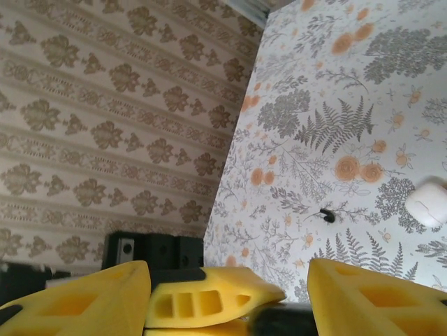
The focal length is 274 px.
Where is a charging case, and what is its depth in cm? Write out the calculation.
Position in the image: (427, 204)
Endpoints: (425, 182), (425, 226)
Size in the image = 226 - 182 = 44 px
Actual size: about 5.0 cm
Distance from the camera = focal length * actual size / size in the image = 274 * 5.0 / 44 = 31.1 cm
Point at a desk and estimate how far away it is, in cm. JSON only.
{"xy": [363, 105], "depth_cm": 43.0}
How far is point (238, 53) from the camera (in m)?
0.79
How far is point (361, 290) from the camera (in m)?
0.07
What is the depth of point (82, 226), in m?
0.65
